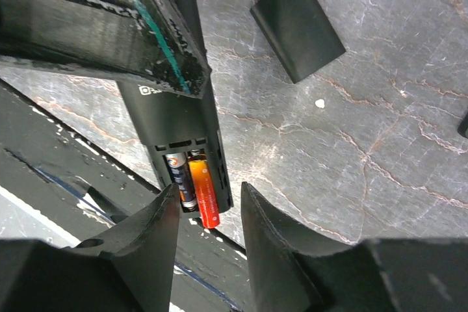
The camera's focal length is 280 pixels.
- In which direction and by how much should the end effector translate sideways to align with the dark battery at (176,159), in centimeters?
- left: 1.7 centimetres
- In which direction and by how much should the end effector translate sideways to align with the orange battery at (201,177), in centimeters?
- left: 0.5 centimetres
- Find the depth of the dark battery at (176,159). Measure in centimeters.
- 14.4 centimetres
